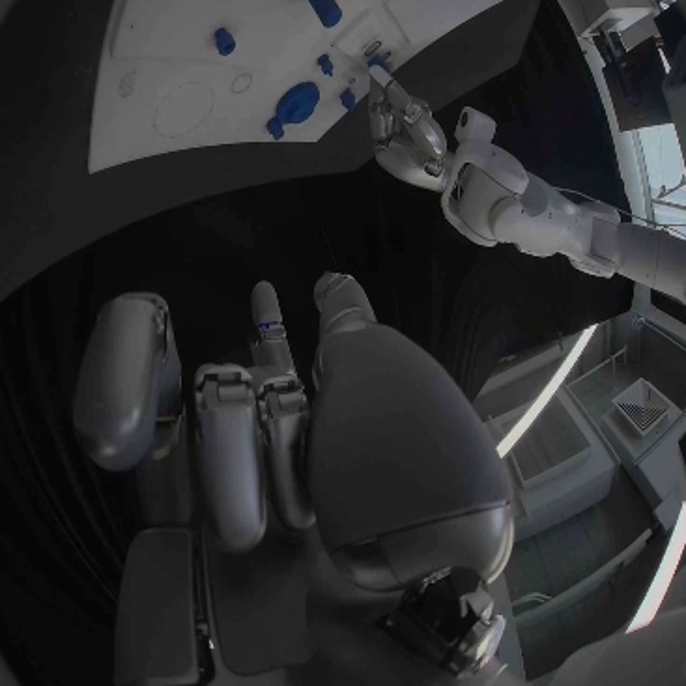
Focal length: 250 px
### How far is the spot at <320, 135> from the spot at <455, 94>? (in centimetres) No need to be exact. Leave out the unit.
43

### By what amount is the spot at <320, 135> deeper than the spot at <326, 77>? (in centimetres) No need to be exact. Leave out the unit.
15

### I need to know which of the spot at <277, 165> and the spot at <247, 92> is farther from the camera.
spot at <277, 165>

